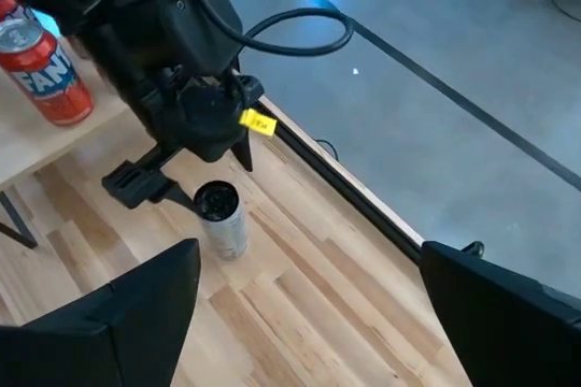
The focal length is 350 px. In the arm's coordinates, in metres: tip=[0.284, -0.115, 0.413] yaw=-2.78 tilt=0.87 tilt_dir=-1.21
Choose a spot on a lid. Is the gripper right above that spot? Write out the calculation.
Lid: pixel (15, 36)
Going straight down, the gripper lands at: (293, 357)
Gap right in the image: about -0.305 m
Gap up in the image: about 0.293 m
Image right, in the arm's axes = (cos(yaw), sin(yaw)) = (cos(-2.78), sin(-2.78)) = (-0.935, -0.354)
Image up, in the arm's axes = (-sin(yaw), cos(yaw)) = (0.354, -0.935)
Move = gap right * image right + gap up * image up = -0.305 * (-0.935, -0.354) + 0.293 * (0.354, -0.935) = (0.389, -0.166) m
Goal = tip + move = (0.284, -0.115) + (0.389, -0.166) = (0.673, -0.281) m
Length of the move = sqrt(0.389^2 + (-0.166)^2) = 0.423 m
Lined up (within 0.02 m)? 0.423 >= 0.02, so no
